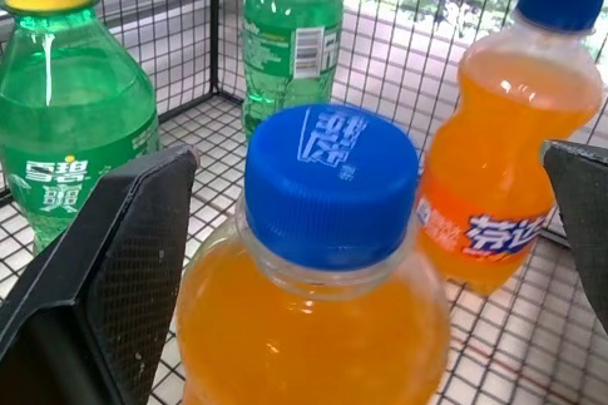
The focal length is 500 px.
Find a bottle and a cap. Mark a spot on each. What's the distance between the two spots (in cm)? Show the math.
Bottle: at (70, 105), depth ≈ 17.3 cm
Cap: at (329, 168), depth ≈ 7.8 cm
Gap across the image ≈ 8.6 cm
Depth gap = 17.3 − 7.8 = 9.5 cm
Distance = √(gap across the image² + depth gap²) = √(8.6² + 9.5²) = 12.8 cm
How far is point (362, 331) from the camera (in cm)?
8.7
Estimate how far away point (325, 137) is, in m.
0.09
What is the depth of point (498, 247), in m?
0.24
